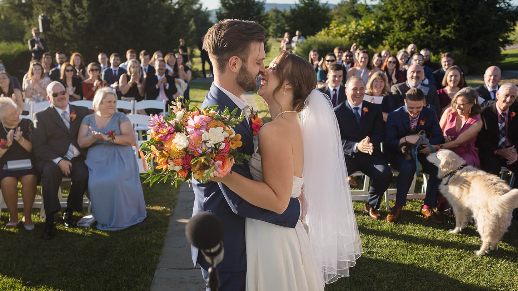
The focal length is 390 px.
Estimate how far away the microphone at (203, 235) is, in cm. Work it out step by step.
Edge pixels: (214, 214), (214, 266)
Actual size parallel to the image plane ≈ 17.9 cm
Size in the image = 266 - 214 = 52 px
Distance = focal length × actual size / size in the image = 390 × 17.9 / 52 = 134.2 cm
